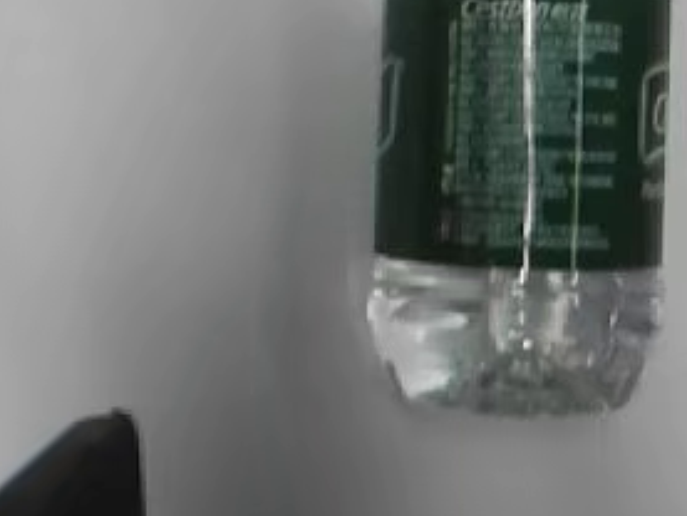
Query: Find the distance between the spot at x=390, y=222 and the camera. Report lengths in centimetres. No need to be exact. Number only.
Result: 24
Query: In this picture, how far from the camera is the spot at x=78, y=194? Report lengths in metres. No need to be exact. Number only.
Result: 0.26
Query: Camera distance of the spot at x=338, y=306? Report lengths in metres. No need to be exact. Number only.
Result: 0.27
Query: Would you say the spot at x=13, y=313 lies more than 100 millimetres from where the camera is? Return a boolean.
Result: True
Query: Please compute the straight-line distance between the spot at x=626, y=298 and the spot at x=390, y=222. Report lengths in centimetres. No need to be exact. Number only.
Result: 5
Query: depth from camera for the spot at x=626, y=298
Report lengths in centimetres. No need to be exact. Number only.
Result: 23
